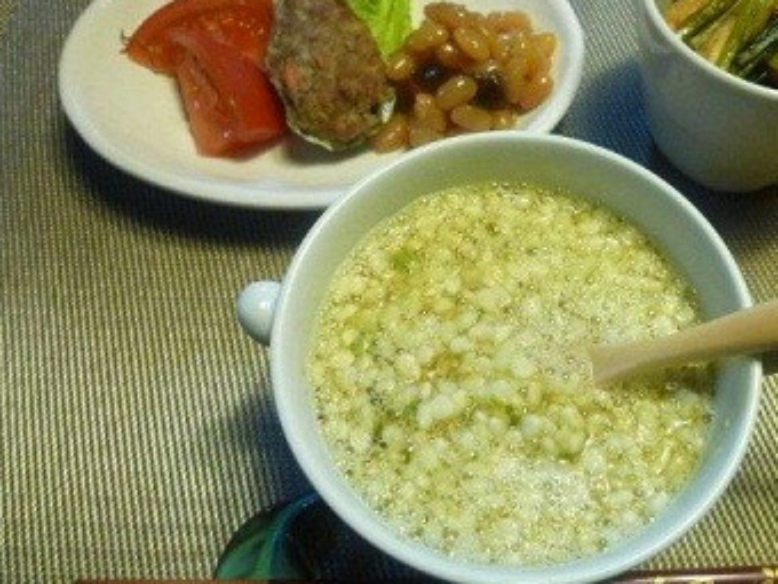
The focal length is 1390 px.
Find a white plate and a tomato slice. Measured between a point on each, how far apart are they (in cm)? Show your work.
White plate: at (280, 170), depth ≈ 49.3 cm
Tomato slice: at (209, 17), depth ≈ 51.9 cm
Gap in the image plane ≈ 6.7 cm
Depth gap = 51.9 − 49.3 = 2.6 cm
Distance = √(gap in the image plane² + depth gap²) = √(6.7² + 2.6²) = 7.2 cm
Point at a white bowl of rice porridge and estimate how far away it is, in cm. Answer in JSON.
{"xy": [504, 362], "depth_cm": 39.4}
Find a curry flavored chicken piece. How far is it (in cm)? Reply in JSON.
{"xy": [328, 69], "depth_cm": 48.8}
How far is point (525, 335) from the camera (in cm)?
39.9
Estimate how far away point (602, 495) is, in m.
0.377
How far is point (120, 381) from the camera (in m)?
0.446
